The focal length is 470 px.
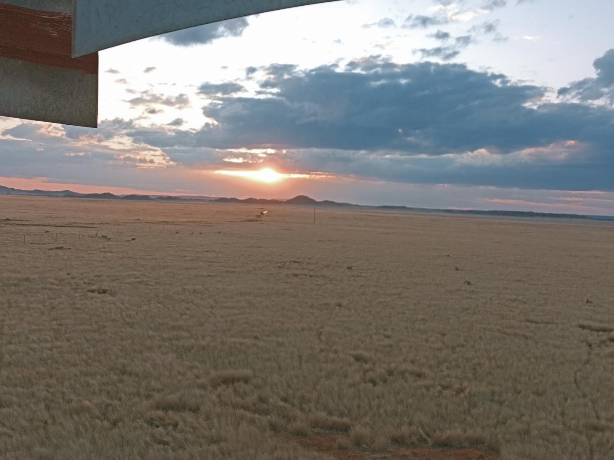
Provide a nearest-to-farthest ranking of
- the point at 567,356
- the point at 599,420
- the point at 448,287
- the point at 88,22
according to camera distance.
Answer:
the point at 88,22
the point at 599,420
the point at 567,356
the point at 448,287

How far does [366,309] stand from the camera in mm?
13465

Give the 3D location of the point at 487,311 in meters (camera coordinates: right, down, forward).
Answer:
(5.19, 2.34, 13.79)

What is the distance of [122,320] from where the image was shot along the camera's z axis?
1119 cm

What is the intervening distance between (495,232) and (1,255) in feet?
190

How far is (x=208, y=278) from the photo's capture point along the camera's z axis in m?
17.8

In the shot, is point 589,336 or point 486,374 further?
point 589,336

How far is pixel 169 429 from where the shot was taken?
570 centimetres

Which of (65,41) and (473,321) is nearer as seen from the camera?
(65,41)

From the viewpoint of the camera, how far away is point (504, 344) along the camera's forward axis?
1030 centimetres

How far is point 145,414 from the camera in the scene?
608 cm

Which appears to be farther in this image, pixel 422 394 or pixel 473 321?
pixel 473 321

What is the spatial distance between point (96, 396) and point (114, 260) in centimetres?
1630

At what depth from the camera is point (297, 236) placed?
136ft

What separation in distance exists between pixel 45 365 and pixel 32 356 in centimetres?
59

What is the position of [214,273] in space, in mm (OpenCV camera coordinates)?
(-3752, 1756, 19177)

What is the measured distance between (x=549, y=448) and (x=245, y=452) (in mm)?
3491

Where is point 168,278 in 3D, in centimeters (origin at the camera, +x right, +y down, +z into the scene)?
(-512, 181, 1740)

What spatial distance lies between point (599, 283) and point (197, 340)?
18613mm

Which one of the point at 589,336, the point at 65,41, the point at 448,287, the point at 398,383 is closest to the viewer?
the point at 65,41

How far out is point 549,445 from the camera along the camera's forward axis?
5.63m

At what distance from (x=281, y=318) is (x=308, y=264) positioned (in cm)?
1094

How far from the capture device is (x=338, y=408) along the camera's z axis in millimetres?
6558
